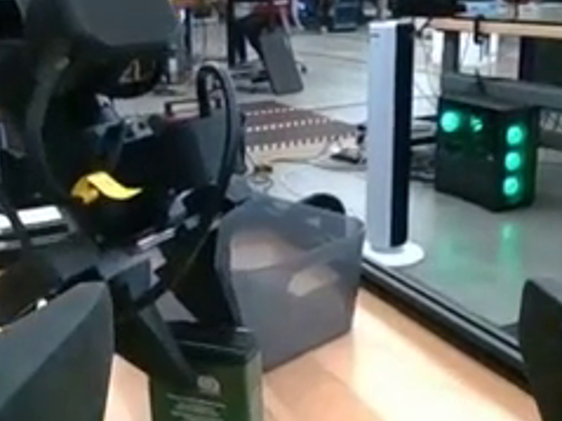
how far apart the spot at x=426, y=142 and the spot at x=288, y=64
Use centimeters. Roughly 125.8 centimeters in a straight line.
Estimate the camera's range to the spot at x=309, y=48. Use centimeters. About 536.5 centimeters.
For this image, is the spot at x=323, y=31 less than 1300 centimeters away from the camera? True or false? true
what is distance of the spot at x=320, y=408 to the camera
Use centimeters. Estimated at 50.0 centimeters.
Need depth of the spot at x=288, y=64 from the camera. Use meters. Maybe 5.100 meters.
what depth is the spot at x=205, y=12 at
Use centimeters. The camera is 522.8 centimeters from the spot at x=205, y=12.
